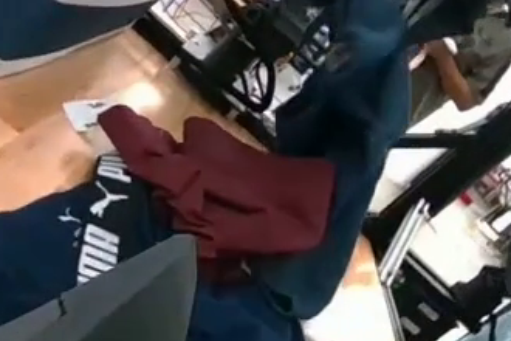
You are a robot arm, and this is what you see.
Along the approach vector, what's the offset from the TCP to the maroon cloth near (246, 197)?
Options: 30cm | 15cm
30cm
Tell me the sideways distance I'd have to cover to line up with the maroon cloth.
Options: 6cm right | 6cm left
6cm left
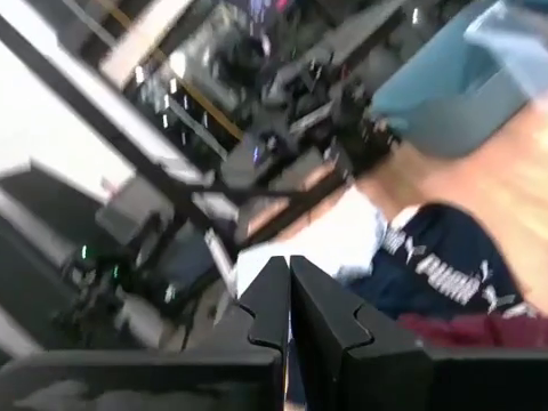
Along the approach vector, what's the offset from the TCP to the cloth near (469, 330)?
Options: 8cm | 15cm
15cm
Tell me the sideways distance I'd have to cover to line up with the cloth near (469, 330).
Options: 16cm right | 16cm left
16cm right
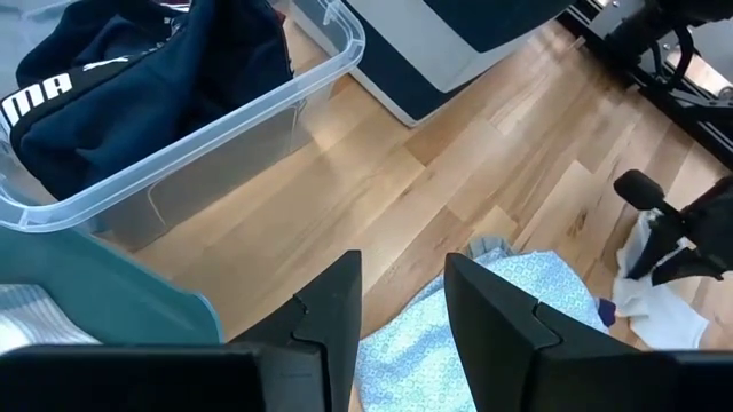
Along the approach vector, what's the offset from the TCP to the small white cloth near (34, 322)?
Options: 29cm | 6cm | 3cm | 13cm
13cm
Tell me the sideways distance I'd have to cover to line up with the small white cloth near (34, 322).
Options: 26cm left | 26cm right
26cm left
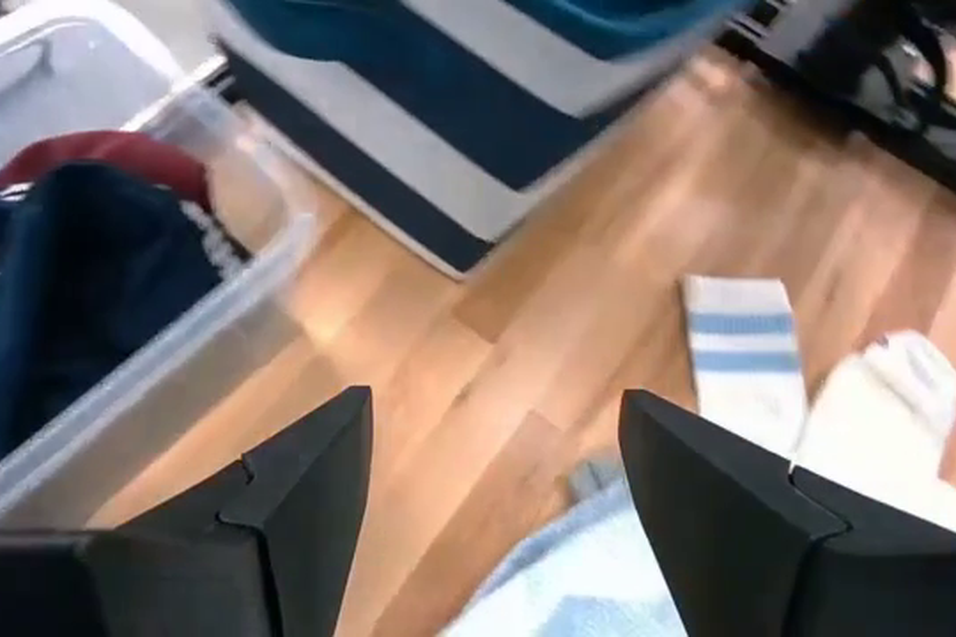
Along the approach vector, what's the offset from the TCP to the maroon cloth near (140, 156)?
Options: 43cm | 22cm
22cm
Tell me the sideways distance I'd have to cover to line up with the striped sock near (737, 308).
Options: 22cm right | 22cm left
22cm right
